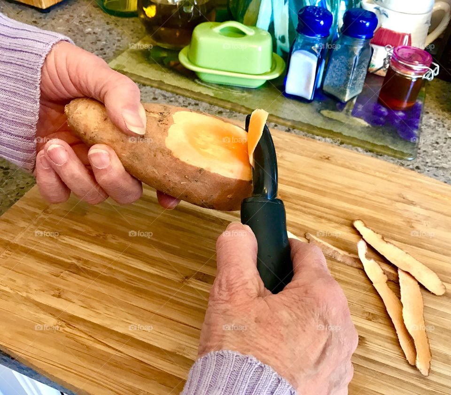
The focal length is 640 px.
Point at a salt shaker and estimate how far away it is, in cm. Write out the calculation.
Location: (308, 52)
Endpoints: (298, 97), (317, 6)
Size in the image = sqrt((317 - 298)^2 + (97 - 6)^2) = 93 px
Actual size: about 11.5 cm
Depth = focal length * actual size / size in the image = 640 * 11.5 / 93 = 79.1 cm
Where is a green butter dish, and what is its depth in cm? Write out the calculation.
Location: (232, 54)
Endpoints: (185, 47), (284, 64)
Size in the image = sqrt((284 - 185)^2 + (64 - 47)^2) = 100 px
Actual size: about 12.9 cm
Depth = focal length * actual size / size in the image = 640 * 12.9 / 100 = 82.6 cm
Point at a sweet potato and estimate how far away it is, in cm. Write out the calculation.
Location: (175, 151)
Endpoints: (65, 112), (251, 179)
Size in the image = sqrt((251 - 65)^2 + (179 - 112)^2) = 198 px
Actual size: about 18.1 cm
Depth = focal length * actual size / size in the image = 640 * 18.1 / 198 = 58.5 cm
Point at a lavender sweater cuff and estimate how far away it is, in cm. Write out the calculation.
Location: (234, 376)
Endpoints: (189, 372), (289, 383)
Size in the image = sqrt((289 - 189)^2 + (383 - 372)^2) = 101 px
Actual size: about 7.3 cm
Depth = focal length * actual size / size in the image = 640 * 7.3 / 101 = 46.3 cm
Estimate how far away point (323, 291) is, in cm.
50.6
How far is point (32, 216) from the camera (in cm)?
62.8
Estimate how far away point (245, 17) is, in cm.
87.8
